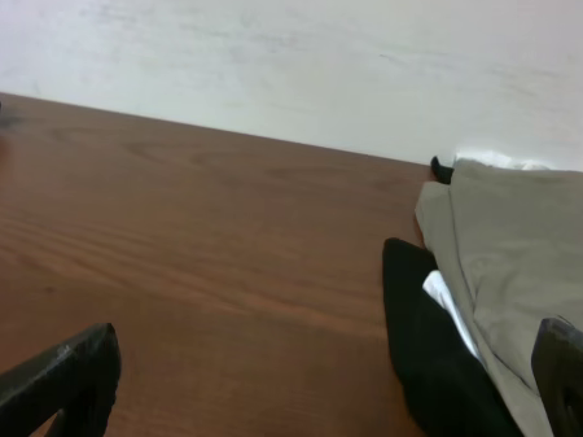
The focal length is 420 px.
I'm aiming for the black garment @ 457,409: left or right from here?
right

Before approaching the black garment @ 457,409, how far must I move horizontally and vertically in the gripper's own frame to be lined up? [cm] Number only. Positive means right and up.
[8.7, -16.3]

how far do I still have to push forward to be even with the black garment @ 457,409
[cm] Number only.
11.9

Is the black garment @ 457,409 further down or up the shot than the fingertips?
down

